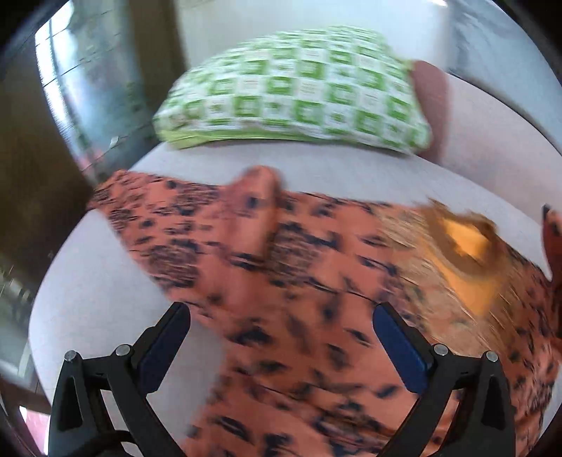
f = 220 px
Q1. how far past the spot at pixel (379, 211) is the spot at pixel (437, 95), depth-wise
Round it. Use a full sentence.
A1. The camera's distance to the spot at pixel (437, 95) is greater than its distance to the spot at pixel (379, 211) by 5 cm.

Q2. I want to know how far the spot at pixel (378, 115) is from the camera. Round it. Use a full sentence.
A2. In camera coordinates, the spot at pixel (378, 115) has a depth of 27 cm.

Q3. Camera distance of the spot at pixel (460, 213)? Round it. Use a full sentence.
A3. The spot at pixel (460, 213) is at a depth of 27 cm.

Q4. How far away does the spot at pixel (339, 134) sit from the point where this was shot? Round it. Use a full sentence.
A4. In this image, the depth of the spot at pixel (339, 134) is roughly 30 cm.

